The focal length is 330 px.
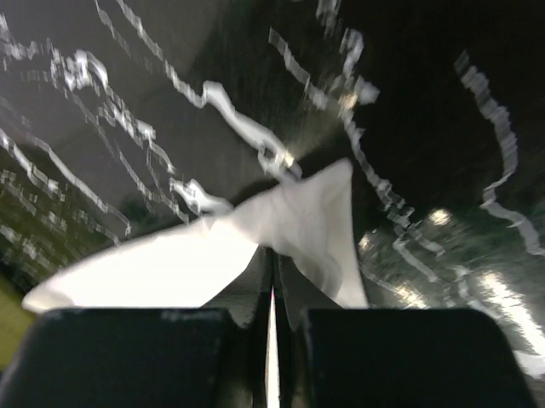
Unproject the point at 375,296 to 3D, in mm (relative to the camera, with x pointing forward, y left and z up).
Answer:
(142, -43, -38)

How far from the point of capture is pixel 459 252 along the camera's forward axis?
108 millimetres

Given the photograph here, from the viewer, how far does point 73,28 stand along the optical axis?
0.127m

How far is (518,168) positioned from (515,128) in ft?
0.037

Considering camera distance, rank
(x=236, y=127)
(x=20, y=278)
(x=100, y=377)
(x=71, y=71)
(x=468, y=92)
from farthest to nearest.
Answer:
(x=20, y=278)
(x=71, y=71)
(x=236, y=127)
(x=468, y=92)
(x=100, y=377)

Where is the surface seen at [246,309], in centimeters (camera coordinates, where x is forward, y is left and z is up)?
(7.8, 0.7, -2.4)

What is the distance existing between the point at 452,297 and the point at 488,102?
7.4 centimetres

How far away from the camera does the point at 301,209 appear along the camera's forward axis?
0.127 m

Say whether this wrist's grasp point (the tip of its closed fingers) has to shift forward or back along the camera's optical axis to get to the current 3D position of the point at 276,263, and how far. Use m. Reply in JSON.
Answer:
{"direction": "back", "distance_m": 0.030}

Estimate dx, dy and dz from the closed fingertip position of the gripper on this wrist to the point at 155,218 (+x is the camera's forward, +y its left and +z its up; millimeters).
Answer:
(43, 68, 13)

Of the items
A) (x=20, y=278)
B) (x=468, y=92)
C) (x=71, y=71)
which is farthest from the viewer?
(x=20, y=278)

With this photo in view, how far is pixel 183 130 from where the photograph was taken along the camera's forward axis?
0.440ft

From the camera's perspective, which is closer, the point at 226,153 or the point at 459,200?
the point at 459,200

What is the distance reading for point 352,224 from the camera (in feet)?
0.402

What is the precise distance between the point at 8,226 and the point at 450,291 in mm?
441

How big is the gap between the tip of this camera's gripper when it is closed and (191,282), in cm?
8.7

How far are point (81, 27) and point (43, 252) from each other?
0.323 metres

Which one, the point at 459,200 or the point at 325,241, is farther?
the point at 325,241

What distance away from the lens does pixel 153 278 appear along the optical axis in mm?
242

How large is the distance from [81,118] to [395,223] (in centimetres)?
15.4

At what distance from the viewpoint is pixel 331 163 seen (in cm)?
11.0

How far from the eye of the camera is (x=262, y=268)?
0.113 metres

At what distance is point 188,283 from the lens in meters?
0.215

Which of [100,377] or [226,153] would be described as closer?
[100,377]

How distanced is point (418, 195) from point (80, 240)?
0.275 metres

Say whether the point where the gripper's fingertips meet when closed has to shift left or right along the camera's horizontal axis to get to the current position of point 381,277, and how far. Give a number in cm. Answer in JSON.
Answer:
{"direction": "right", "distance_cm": 4.4}

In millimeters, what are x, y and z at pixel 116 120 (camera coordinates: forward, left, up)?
(151, 73, 40)
